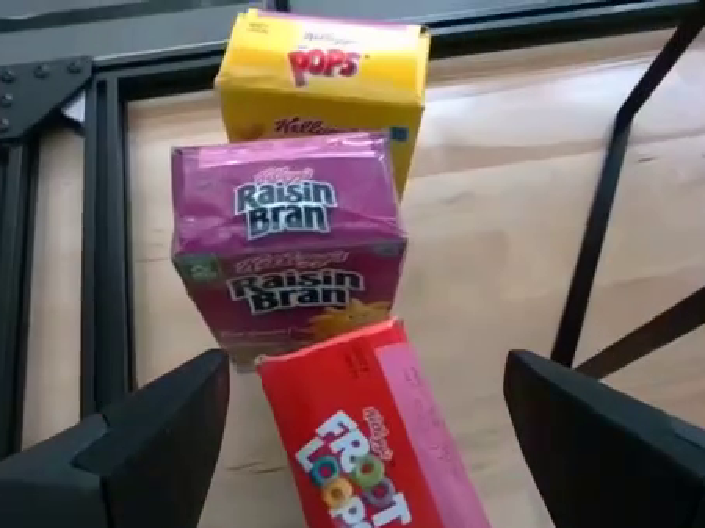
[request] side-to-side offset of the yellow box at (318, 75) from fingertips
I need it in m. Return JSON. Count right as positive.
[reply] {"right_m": -0.014}
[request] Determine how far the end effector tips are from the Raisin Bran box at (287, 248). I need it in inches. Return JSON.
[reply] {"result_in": 2.2}
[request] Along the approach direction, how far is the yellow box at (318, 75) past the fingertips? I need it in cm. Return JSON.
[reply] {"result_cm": 9.5}
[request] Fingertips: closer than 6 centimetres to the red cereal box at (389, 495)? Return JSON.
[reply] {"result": true}
